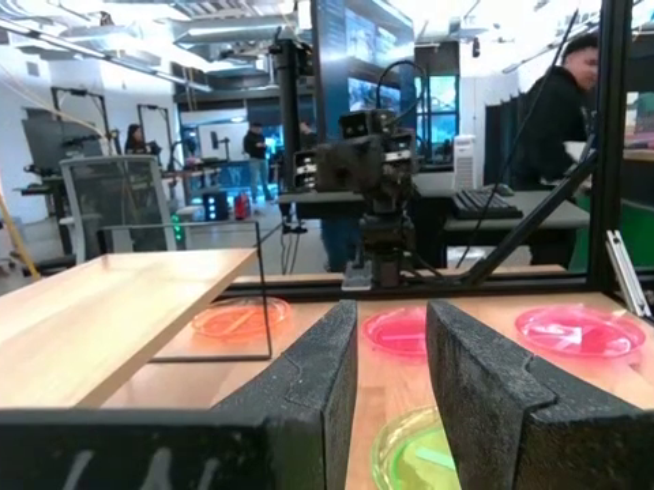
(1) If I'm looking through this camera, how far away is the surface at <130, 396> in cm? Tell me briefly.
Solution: 51.9 centimeters or so.
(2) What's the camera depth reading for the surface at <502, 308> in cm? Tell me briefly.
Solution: 68.8 centimeters or so.
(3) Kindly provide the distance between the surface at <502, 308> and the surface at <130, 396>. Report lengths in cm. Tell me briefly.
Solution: Around 53.9 centimeters.
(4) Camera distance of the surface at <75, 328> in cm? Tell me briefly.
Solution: Close to 32.4 centimeters.
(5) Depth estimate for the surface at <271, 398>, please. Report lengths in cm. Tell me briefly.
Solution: 6.1 centimeters, roughly.
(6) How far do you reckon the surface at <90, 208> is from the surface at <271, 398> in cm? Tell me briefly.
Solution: Close to 254.3 centimeters.
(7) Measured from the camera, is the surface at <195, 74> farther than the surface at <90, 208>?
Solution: Yes
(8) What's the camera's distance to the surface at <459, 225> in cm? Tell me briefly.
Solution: Roughly 106.6 centimeters.
